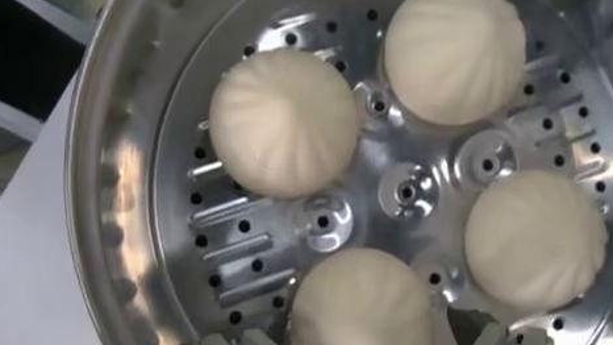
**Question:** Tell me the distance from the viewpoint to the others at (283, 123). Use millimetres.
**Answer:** about 195 mm

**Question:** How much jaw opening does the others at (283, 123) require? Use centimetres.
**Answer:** about 7.1 cm

